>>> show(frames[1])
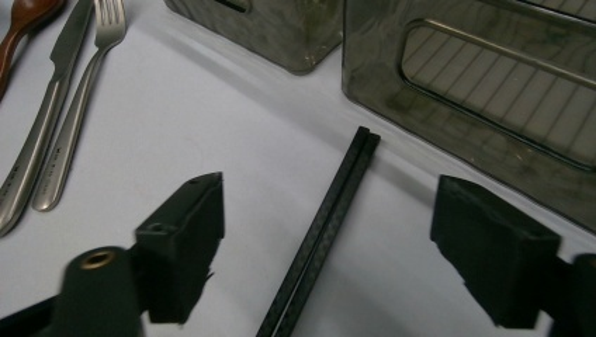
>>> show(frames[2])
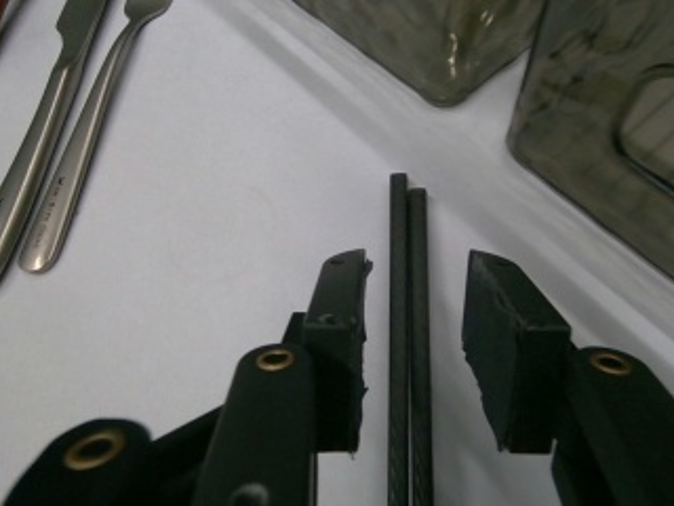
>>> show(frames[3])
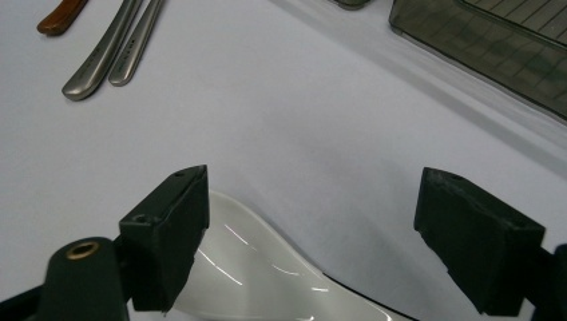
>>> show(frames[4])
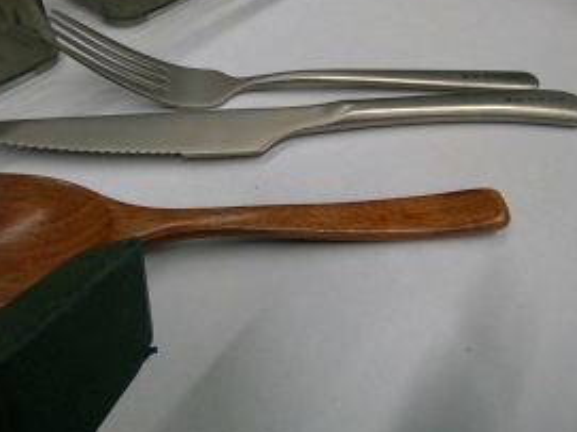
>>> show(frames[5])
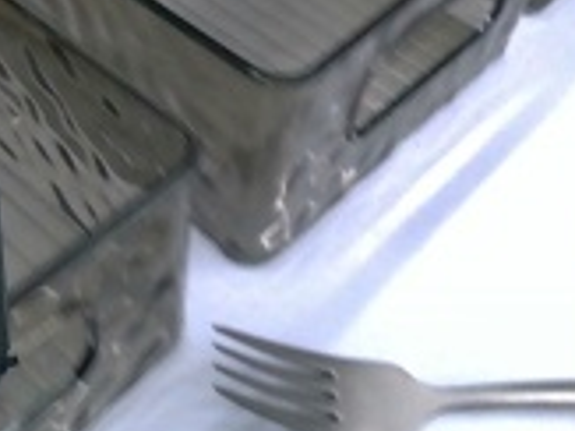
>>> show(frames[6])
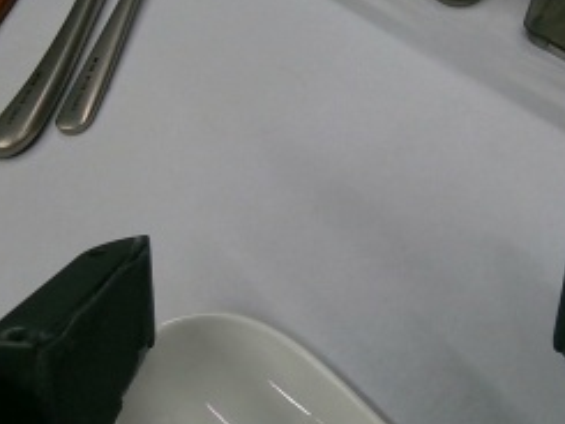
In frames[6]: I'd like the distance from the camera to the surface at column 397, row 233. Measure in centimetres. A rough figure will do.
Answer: 14 centimetres.
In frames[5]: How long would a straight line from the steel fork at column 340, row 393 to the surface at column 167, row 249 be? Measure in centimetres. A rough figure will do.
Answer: 7 centimetres.
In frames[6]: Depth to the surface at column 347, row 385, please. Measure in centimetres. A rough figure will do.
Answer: 12 centimetres.
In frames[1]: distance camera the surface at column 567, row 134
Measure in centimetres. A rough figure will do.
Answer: 15 centimetres.
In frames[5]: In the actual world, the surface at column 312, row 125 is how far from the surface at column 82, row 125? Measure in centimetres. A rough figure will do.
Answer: 6 centimetres.
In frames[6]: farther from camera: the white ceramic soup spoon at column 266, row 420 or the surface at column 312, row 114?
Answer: The surface at column 312, row 114.
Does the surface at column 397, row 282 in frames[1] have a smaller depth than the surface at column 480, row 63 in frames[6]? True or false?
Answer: True.
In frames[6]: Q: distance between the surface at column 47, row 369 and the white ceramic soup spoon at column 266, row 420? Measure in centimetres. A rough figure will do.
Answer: 7 centimetres.
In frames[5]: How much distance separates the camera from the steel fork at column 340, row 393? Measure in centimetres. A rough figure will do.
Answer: 20 centimetres.
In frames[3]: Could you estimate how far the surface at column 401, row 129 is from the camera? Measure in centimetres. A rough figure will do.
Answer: 14 centimetres.
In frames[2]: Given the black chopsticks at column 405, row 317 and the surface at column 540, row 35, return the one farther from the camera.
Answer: The black chopsticks at column 405, row 317.
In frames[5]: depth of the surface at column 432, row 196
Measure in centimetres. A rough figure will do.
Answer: 25 centimetres.
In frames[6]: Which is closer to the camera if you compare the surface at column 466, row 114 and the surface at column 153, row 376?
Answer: The surface at column 153, row 376.
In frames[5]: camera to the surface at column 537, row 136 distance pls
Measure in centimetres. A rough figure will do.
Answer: 28 centimetres.
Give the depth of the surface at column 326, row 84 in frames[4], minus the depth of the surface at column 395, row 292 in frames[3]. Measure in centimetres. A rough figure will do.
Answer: 8 centimetres.
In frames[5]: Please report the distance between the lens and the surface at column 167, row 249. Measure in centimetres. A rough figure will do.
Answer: 17 centimetres.
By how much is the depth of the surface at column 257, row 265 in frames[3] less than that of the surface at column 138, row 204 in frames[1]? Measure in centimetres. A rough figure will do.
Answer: 5 centimetres.
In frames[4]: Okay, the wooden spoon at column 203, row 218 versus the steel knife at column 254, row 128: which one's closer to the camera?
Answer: The wooden spoon.
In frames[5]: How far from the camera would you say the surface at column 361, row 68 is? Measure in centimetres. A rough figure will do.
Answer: 19 centimetres.
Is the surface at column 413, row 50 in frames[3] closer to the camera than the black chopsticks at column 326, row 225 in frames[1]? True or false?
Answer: False.
